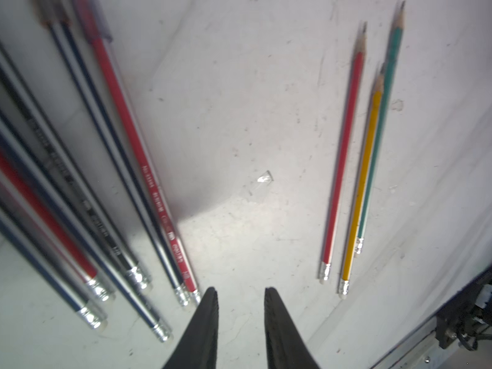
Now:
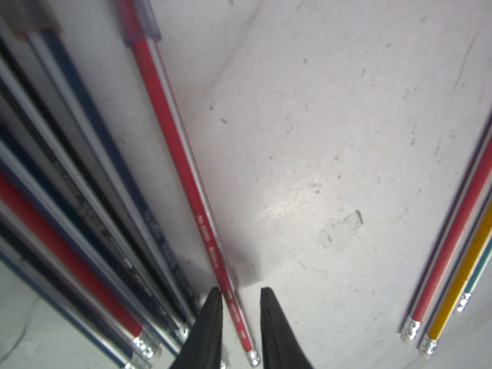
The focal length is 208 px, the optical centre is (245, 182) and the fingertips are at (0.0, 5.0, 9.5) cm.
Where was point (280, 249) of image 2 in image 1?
[212, 201]
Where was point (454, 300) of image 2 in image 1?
[353, 245]
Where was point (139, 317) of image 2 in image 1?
[96, 259]
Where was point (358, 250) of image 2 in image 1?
[273, 203]
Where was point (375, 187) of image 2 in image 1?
[278, 153]
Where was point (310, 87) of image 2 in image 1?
[220, 79]
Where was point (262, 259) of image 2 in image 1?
[198, 210]
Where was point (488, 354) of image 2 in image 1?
[394, 298]
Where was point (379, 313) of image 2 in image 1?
[300, 260]
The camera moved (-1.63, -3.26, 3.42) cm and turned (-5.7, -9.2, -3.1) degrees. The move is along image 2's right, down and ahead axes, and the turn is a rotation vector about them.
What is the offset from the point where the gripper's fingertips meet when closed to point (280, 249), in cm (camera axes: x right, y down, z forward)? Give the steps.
Same point in image 1: (212, 201)
Lens distortion: small
Without the rotation = (212, 201) rotated by (5.7, 9.2, 3.1) degrees = (245, 179)
Disparity in y = 179 - 249 = -70 px
Pixels from centre = 179 - 182 = -3 px
Depth = (focal length * move down - pixels from centre * move ahead) / disparity = (208 * (-3.26) - (-3) * 3.42) / (-70) = (-678.08 - (-10.26)) / (-70) = -667.82 / (-70) = 9.5 cm
Right of the camera ≈ 1.6 cm
Down from the camera ≈ 2.9 cm
From the fingertips = (right, down, depth) - fingertips = (1.6, 2.9, 9.5) - (0.0, 5.0, 9.5) = (1.6, -2.1, 0.0) cm
Between the fingers? no
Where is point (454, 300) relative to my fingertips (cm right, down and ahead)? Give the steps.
Same point in image 1: (353, 245)
Lens distortion: small
Without the rotation = (353, 245) rotated by (5.7, 9.2, 3.1) degrees = (392, 235)
Disparity in y = 235 - 300 = -65 px
Pixels from centre = 235 - 182 = 53 px
Depth = (focal length * move down - pixels from centre * move ahead) / disparity = (208 * (-3.26) - 53 * 3.42) / (-65) = (-678.08 - 181.26) / (-65) = -859.34 / (-65) = 13.2 cm
Right of the camera ≈ 13.4 cm
Down from the camera ≈ 7.1 cm
From the fingertips = (right, down, depth) - fingertips = (13.4, 7.1, 13.2) - (0.0, 5.0, 9.5) = (13.4, 2.1, 3.7) cm
Between the fingers? no
